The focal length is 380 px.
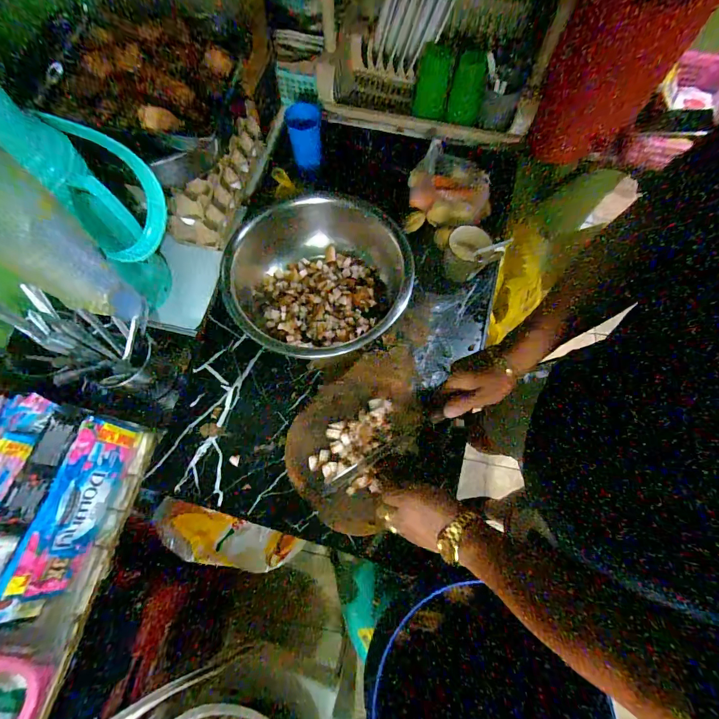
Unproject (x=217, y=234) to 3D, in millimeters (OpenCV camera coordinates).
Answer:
(-275, -242, 729)

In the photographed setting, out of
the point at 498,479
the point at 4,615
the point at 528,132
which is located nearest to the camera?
the point at 4,615

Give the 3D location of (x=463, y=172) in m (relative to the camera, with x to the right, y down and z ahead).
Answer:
(0.236, -0.424, 0.850)

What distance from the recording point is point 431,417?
646 millimetres

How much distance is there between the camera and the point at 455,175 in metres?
0.853

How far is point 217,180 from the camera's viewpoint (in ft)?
2.246

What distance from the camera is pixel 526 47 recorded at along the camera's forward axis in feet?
2.450

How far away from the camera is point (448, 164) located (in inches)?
33.42

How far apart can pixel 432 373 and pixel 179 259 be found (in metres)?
0.545

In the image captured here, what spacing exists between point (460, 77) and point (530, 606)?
105.0 centimetres

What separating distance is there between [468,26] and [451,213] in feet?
1.206

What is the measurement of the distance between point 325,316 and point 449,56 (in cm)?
65.7

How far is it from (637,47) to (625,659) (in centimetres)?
91.9

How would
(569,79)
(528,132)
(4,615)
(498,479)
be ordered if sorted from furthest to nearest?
(498,479) → (528,132) → (569,79) → (4,615)

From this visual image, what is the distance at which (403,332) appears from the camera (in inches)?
31.14

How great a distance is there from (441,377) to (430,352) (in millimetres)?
62

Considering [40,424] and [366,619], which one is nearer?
[40,424]

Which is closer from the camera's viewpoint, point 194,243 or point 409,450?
point 409,450

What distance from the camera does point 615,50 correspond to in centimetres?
67.0

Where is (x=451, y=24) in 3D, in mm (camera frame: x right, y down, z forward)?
(187, -681, 763)

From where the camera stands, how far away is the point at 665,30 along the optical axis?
2.116 ft

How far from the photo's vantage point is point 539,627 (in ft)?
1.245

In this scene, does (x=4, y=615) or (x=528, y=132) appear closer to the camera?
(x=4, y=615)
